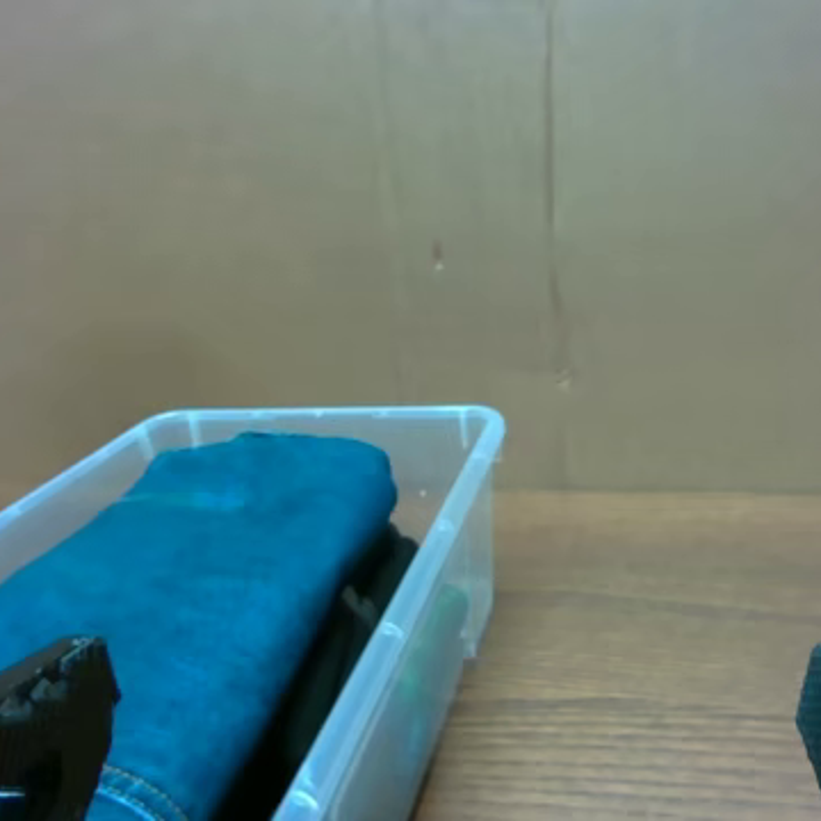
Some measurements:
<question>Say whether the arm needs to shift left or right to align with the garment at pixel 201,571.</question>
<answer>left</answer>
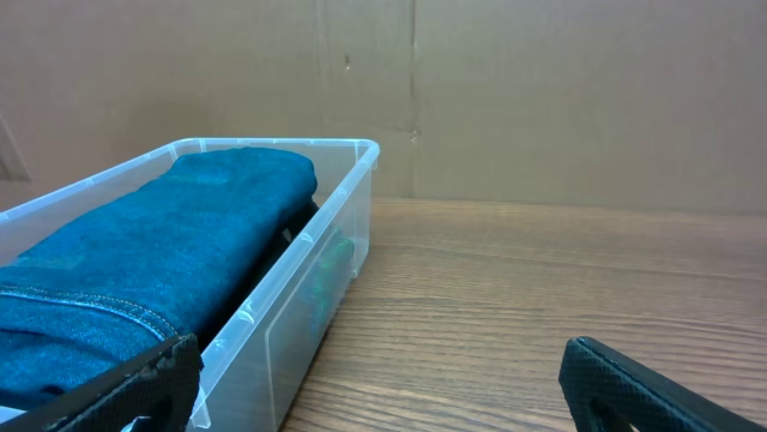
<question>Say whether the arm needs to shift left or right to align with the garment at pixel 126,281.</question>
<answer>left</answer>
